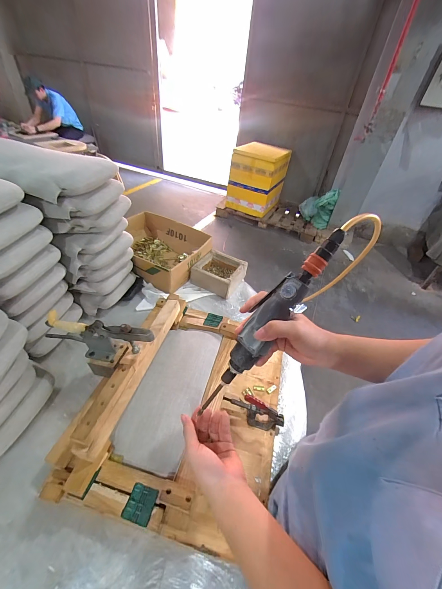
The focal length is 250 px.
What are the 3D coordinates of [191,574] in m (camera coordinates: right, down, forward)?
(-0.051, 0.473, 0.434)

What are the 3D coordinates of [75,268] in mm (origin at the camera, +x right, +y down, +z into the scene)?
(-410, -73, 711)

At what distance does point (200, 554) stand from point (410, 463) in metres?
0.457

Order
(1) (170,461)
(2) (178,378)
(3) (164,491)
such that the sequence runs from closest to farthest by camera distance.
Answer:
(3) (164,491)
(1) (170,461)
(2) (178,378)

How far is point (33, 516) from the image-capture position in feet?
1.540

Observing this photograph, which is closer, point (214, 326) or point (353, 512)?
point (353, 512)

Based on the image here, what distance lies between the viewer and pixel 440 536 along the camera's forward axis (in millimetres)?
137

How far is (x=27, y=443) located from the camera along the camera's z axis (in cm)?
54.6

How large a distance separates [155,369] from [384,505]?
51.5cm

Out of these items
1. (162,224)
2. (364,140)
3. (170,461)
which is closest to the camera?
(170,461)

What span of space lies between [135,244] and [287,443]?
0.958 metres

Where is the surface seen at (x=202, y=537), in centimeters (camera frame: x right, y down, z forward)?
(-3.3, 43.0, 45.4)

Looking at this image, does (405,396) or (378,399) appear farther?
(378,399)

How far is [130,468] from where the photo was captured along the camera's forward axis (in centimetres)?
48.6

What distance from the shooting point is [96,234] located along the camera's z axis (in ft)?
2.271

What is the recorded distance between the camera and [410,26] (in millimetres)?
1315

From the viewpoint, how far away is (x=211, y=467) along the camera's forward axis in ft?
1.260

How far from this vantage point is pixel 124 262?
841 mm

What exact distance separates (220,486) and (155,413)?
231 mm

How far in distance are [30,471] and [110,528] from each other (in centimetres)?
20.1

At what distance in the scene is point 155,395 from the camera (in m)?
0.572

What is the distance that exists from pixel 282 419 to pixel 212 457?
0.256 m

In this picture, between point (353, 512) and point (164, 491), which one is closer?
point (353, 512)
